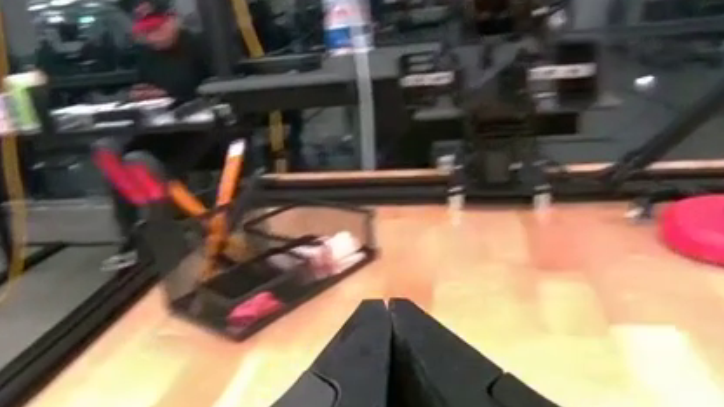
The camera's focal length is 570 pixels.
Question: Next: the surface at (x=127, y=66) or the surface at (x=355, y=340), which is closer to the camera?
Answer: the surface at (x=355, y=340)

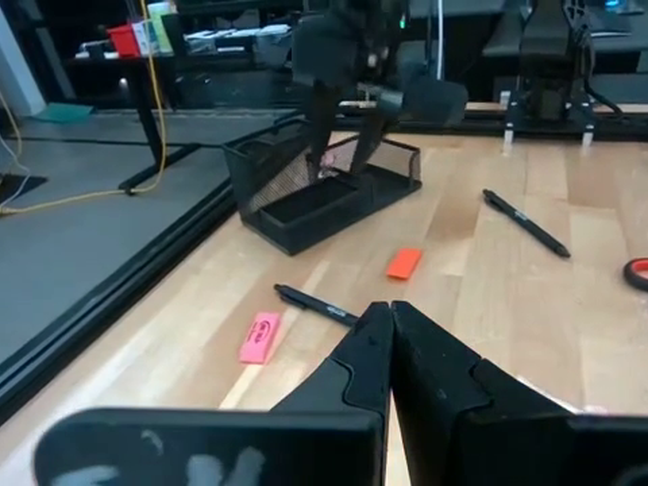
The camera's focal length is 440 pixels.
Question: Next: the surface at (x=536, y=396) or the surface at (x=334, y=250), which is closer to the camera?
Answer: the surface at (x=536, y=396)

